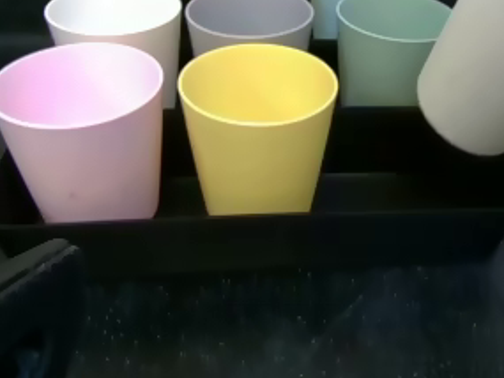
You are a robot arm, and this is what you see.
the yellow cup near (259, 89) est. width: 0.067 m
